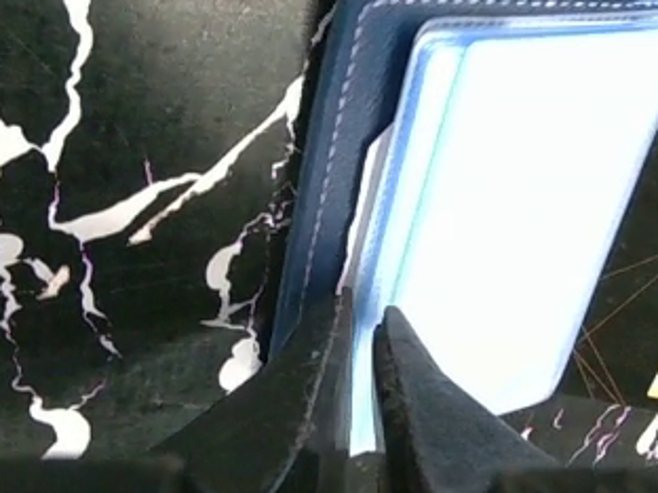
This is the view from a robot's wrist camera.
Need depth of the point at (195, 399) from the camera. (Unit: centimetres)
The z-distance from the camera to the point at (195, 399) is 15.9 cm.

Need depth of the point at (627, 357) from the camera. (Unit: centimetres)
The z-distance from the camera to the point at (627, 357) is 19.5 cm.

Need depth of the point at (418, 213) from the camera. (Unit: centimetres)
The z-distance from the camera to the point at (418, 213) is 14.3 cm.

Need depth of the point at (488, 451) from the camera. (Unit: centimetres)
The z-distance from the camera to the point at (488, 451) is 8.0 cm.

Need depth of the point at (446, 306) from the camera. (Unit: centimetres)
The z-distance from the camera to the point at (446, 306) is 16.0 cm.

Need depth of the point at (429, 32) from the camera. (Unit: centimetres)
The z-distance from the camera to the point at (429, 32) is 12.4 cm.

